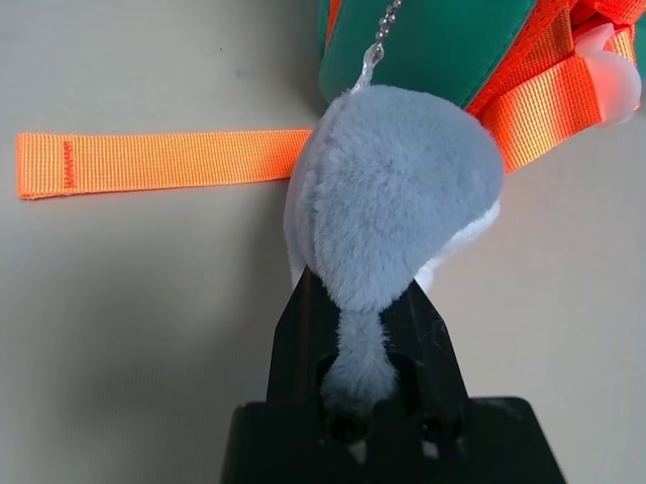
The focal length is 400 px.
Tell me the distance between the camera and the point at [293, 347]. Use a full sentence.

Seen from the camera, the point at [293, 347] lies at a depth of 79 millimetres.

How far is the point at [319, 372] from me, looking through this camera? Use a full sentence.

The depth of the point at [319, 372] is 74 millimetres.

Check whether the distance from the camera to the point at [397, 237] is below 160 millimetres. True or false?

true

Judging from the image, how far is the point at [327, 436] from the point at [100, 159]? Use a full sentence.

The distance of the point at [327, 436] from the point at [100, 159] is about 130 millimetres.

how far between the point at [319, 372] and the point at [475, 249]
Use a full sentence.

Taking depth into account, the point at [319, 372] and the point at [475, 249] are 121 millimetres apart.

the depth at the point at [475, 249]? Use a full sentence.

The distance between the lens and the point at [475, 249] is 173 millimetres.

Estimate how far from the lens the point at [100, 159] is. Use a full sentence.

Along the camera's viewing axis, the point at [100, 159] is 142 millimetres out.

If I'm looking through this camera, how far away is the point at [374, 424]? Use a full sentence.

From where the picture was taken, the point at [374, 424] is about 62 millimetres away.

